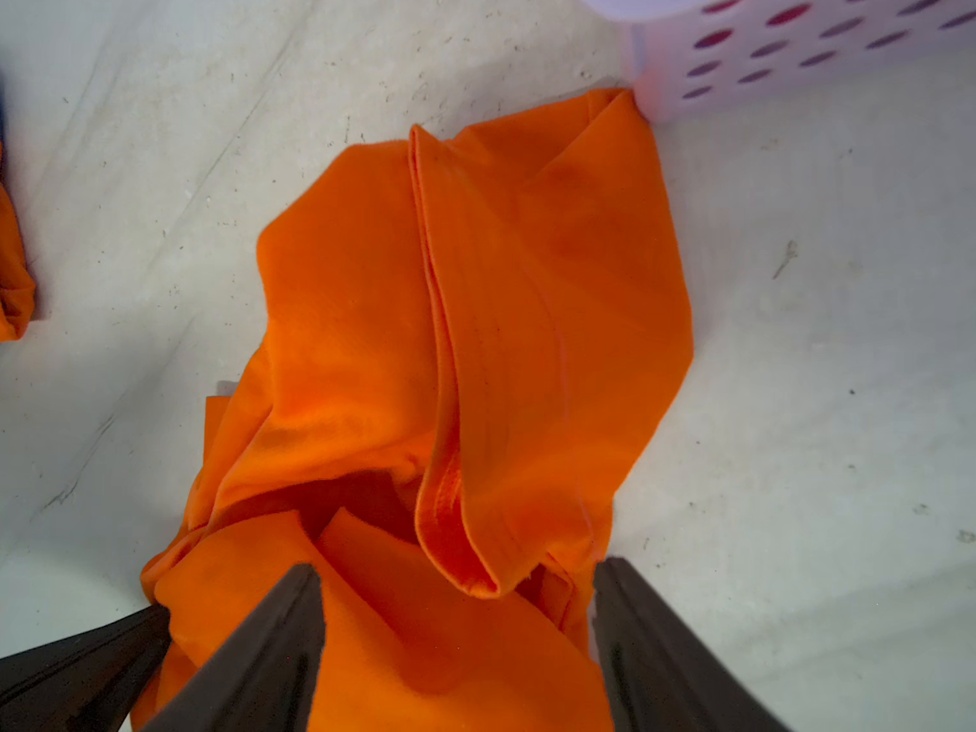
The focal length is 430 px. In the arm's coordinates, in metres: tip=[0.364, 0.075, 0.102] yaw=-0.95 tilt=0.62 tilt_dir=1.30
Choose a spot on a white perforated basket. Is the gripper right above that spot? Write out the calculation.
White perforated basket: at (742, 31)
Going straight down, the gripper lands at: (546, 473)
Error right in the image ≈ 0.058 m
Error up in the image ≈ 0.119 m
Image right, in the arm's axes = (cos(yaw), sin(yaw)) = (cos(-0.95), sin(-0.95)) = (0.582, -0.813)
Image up, in the arm's axes = (-sin(yaw), cos(yaw)) = (0.813, 0.582)
Move = error right · image right + error up · image up = 0.058 · (0.582, -0.813) + 0.119 · (0.813, 0.582) = (0.131, 0.022) m
Target = tip + move = (0.364, 0.075) + (0.131, 0.022) = (0.495, 0.097) m
Length of the move = √(0.131² + 0.022²) = 0.133 m
Lined up (within 0.02 m)? 0.133 ≥ 0.02, so no
